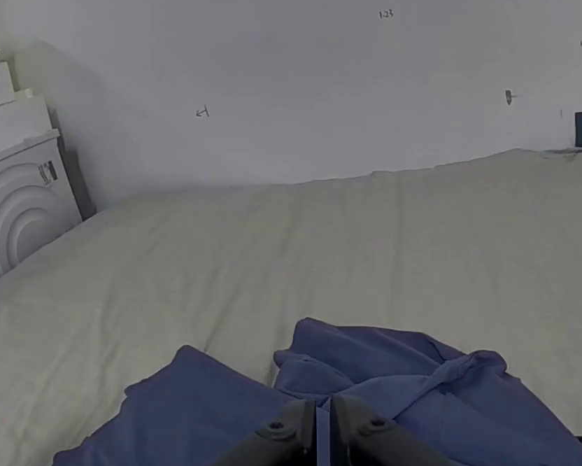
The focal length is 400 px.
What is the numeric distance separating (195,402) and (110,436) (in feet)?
0.372

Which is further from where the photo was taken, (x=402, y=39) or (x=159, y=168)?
(x=159, y=168)

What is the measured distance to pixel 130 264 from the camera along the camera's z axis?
851mm

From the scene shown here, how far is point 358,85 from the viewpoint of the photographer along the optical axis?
3.718ft

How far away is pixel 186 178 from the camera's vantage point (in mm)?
1412

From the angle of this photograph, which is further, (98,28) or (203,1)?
(98,28)

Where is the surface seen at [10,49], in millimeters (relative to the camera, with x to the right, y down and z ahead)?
(-1275, -803, 1382)

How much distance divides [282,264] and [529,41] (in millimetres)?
967

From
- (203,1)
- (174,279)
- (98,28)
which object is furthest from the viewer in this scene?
(98,28)

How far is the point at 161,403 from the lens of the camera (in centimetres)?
44.1

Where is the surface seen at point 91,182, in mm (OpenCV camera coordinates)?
(-845, -209, 1548)

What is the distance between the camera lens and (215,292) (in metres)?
0.668

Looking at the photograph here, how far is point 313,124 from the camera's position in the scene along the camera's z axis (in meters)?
1.217

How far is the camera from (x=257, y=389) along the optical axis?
1.397 ft

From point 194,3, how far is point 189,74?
24.1 cm

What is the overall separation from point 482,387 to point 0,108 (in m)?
1.582

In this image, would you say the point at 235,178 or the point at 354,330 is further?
the point at 235,178

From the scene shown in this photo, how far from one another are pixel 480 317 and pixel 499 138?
0.834 meters

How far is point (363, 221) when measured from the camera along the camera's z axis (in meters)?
0.822

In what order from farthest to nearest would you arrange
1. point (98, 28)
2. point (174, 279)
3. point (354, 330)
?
point (98, 28)
point (174, 279)
point (354, 330)

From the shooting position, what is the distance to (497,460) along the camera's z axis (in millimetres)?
255

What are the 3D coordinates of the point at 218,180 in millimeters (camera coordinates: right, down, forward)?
(-256, -185, 1381)

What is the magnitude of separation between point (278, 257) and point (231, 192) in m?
0.535
